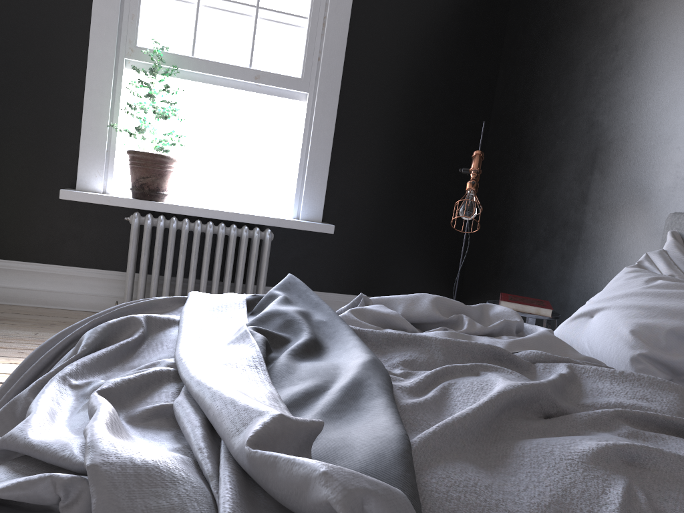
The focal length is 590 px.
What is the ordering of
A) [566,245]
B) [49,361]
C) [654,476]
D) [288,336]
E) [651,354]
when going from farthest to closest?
[566,245], [651,354], [49,361], [288,336], [654,476]

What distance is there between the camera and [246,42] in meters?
4.48

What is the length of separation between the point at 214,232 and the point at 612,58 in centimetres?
293

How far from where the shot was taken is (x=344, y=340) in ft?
5.63

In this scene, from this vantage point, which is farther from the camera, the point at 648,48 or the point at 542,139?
the point at 542,139

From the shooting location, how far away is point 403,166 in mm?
5013

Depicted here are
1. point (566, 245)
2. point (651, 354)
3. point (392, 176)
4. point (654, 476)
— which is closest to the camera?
point (654, 476)

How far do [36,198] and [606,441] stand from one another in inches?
168

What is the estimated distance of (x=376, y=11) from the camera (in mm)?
4764

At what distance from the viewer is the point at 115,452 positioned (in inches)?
33.3

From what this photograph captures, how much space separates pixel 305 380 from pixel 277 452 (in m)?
0.46

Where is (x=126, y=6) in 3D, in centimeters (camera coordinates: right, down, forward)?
(-154, -187, 422)

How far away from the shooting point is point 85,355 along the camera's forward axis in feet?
5.03

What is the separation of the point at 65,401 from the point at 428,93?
4.28 m

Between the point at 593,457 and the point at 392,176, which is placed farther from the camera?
the point at 392,176

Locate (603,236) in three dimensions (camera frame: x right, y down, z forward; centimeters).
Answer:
(159, -20, 359)

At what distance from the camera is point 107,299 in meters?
4.56

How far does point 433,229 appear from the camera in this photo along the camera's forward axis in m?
5.17

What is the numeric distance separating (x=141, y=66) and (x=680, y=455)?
4.25m

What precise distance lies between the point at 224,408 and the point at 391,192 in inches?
163

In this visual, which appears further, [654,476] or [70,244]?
[70,244]

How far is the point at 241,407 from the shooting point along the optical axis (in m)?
0.99

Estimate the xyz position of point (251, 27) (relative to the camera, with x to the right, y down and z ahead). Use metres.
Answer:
(-0.68, -1.82, 4.47)
